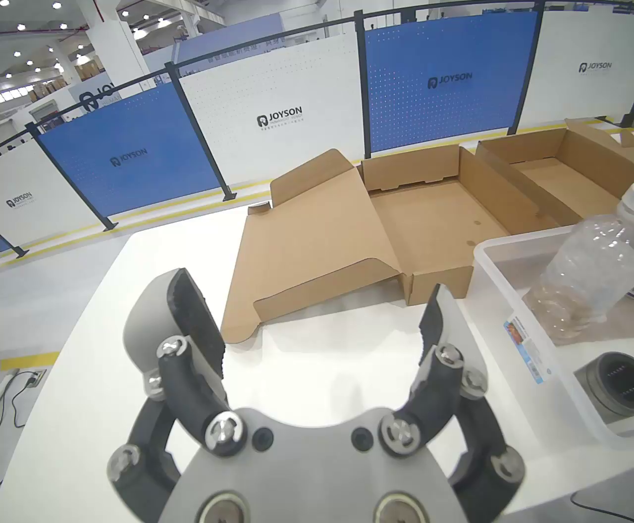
the spot at (495, 104) z distance from camera: 2.1 metres
the spot at (377, 118) range from camera: 2.1 metres
sensor-to-spot at (525, 149) distance: 0.5 metres
direct distance the spot at (120, 156)–the spot at (518, 314): 3.1 metres
the spot at (532, 128) range from camera: 2.2 metres
the spot at (150, 421)/the spot at (120, 156) closer to camera: The spot at (150, 421)
